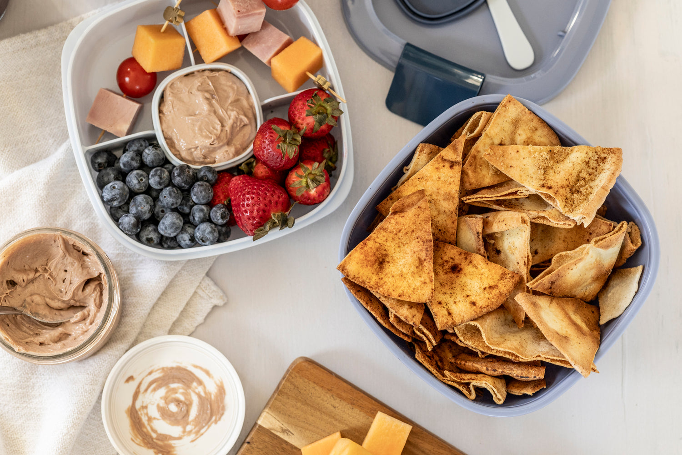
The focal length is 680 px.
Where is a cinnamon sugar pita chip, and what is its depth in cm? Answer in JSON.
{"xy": [566, 326], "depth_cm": 38.0}
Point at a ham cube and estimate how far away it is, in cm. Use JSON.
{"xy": [113, 113], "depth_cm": 43.0}
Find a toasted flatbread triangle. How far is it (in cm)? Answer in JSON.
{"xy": [562, 174], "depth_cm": 38.0}
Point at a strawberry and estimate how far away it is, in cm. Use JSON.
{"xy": [259, 205], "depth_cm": 40.2}
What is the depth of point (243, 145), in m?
0.431
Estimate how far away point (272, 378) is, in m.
0.457
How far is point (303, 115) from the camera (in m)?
0.413
